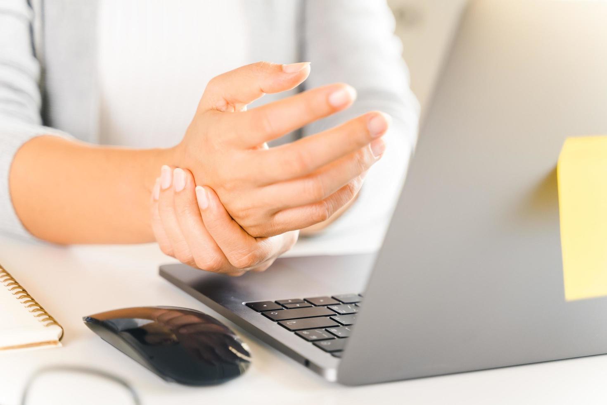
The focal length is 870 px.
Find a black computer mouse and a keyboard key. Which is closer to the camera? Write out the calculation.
Black computer mouse: at (175, 343), depth ~ 47.1 cm
Keyboard key: at (298, 313), depth ~ 53.8 cm
Comparison: 47.1 < 53.8
Answer: black computer mouse
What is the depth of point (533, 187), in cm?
45.4
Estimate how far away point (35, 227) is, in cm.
73.5
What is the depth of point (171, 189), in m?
0.602
